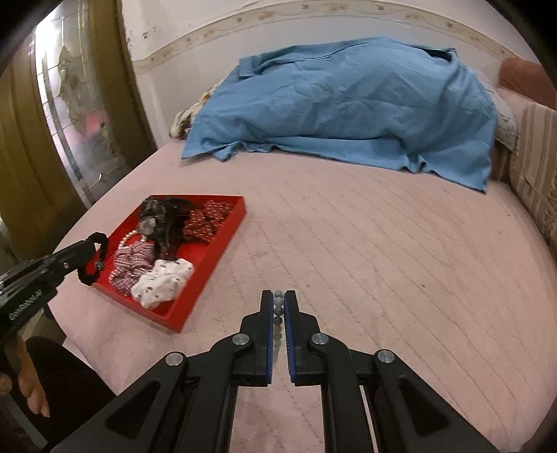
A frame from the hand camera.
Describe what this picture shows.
A gripper reaches over a bed with a pale pink patterned cover, where a red box of scrunchies sits on the left and a crumpled blue cloth lies at the far side.
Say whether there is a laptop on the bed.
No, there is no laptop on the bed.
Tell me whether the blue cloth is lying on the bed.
Yes, it is.
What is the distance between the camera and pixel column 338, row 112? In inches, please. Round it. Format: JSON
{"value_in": 18}
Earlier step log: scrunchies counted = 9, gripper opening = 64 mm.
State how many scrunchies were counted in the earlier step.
9 scrunchies
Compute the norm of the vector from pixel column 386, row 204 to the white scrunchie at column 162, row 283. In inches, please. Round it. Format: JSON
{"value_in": 15}
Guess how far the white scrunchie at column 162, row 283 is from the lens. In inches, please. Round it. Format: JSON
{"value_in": 8}
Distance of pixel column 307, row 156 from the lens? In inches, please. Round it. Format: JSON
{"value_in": 21}
